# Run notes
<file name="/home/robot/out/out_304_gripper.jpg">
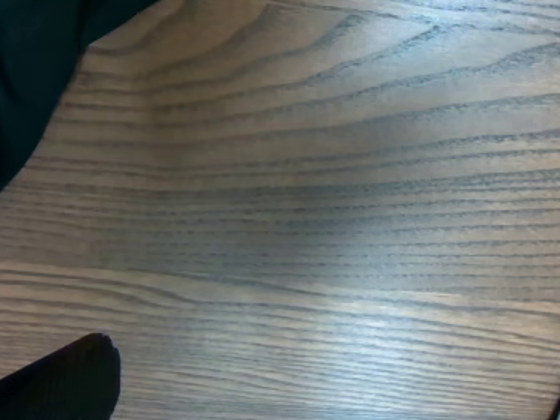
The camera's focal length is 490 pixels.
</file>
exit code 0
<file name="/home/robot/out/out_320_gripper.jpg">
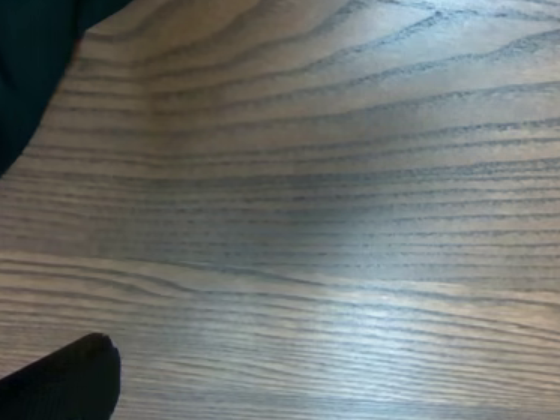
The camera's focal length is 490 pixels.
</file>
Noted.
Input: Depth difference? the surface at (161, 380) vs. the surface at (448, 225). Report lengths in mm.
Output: Around 49 mm
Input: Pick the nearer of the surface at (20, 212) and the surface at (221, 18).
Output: The surface at (221, 18)
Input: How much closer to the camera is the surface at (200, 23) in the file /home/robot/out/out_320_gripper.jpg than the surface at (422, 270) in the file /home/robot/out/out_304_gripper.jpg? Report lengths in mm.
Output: 32 mm
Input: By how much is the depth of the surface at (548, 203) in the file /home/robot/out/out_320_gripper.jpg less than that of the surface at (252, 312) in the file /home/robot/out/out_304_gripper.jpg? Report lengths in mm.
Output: 36 mm
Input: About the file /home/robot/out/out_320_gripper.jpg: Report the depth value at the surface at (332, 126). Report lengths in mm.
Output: Around 199 mm
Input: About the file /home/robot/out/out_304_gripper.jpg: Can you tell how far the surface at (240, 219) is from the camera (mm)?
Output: Around 220 mm
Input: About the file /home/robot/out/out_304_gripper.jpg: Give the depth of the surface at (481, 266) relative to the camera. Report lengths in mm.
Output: Around 217 mm
